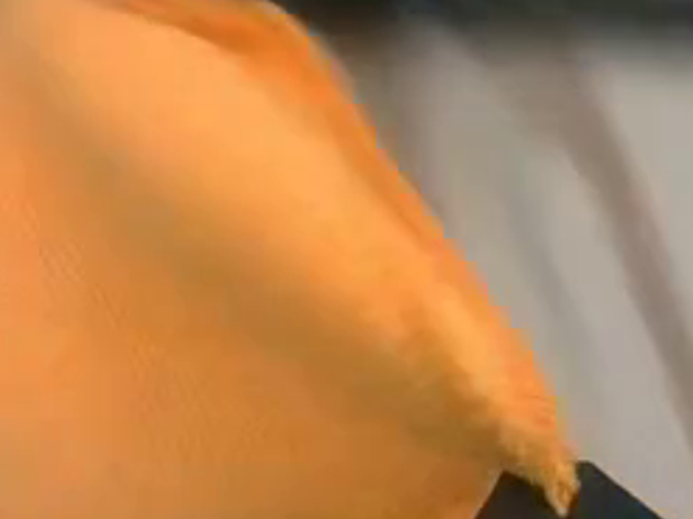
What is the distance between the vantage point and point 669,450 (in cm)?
46.7

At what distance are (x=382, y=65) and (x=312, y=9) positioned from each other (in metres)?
0.060

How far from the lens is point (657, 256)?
55.4 centimetres

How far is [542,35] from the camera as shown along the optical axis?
0.660 m

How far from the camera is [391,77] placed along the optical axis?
592mm

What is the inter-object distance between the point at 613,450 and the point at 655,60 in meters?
0.345

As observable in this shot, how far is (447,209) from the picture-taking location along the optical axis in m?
0.535

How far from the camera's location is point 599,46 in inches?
26.39

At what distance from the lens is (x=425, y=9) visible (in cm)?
63.5

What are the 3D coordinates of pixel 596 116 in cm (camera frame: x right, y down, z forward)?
(17.2, -9.8, 62.0)

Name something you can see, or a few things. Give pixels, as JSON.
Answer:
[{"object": "towel", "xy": [526, 458]}]

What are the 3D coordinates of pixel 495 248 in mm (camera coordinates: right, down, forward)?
(87, -6, 526)

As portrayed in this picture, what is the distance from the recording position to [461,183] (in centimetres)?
55.0
